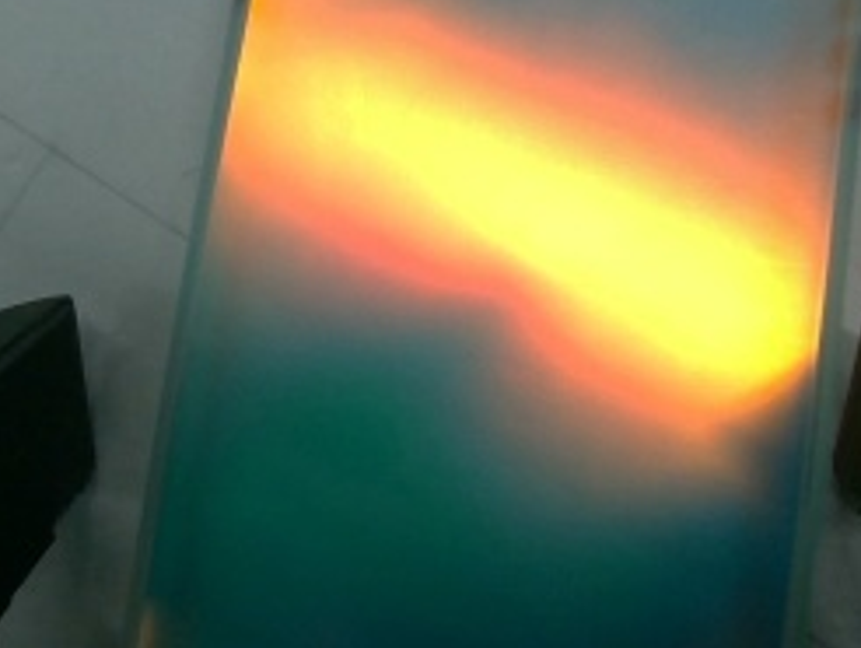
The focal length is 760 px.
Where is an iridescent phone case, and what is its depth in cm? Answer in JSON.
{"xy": [477, 513], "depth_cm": 8.3}
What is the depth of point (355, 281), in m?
0.086
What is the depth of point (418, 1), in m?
0.097
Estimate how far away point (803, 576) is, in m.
0.084
